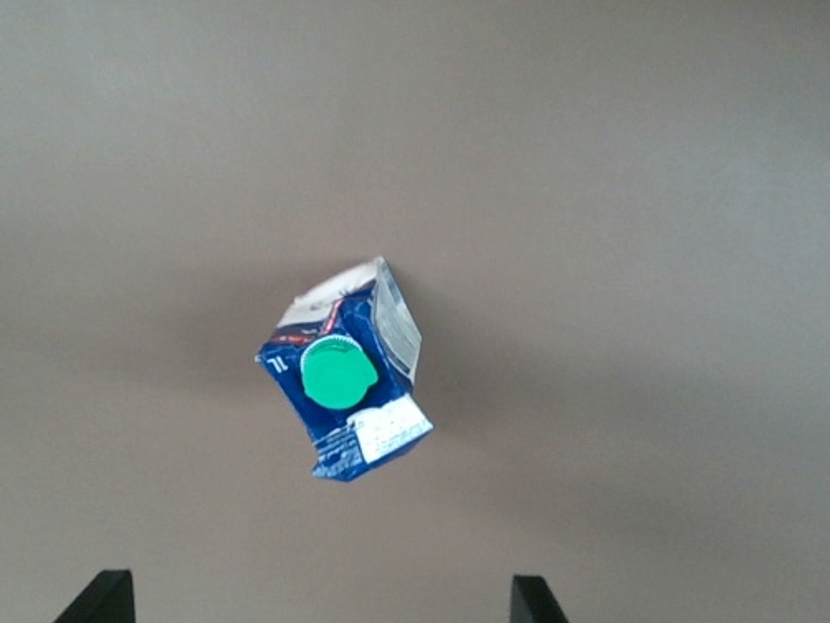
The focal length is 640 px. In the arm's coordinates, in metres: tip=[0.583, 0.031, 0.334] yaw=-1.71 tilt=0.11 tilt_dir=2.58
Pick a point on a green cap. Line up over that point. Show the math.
Green cap: at (339, 372)
Going straight down, the gripper lands at: (358, 420)
Error right in the image ~ -0.008 m
Error up in the image ~ 0.025 m
Image right, in the arm's axes = (cos(yaw), sin(yaw)) = (cos(-1.71), sin(-1.71)) = (-0.139, -0.990)
Image up, in the arm's axes = (-sin(yaw), cos(yaw)) = (0.990, -0.139)
Move = error right * image right + error up * image up = -0.008 * (-0.139, -0.990) + 0.025 * (0.990, -0.139) = (0.026, 0.004) m
Goal = tip + move = (0.583, 0.031) + (0.026, 0.004) = (0.609, 0.035) m
Distance to move = sqrt(0.026**2 + 0.004**2) = 0.026 m
Lined up before moving (within 0.02 m)? 0.026 >= 0.02, so no
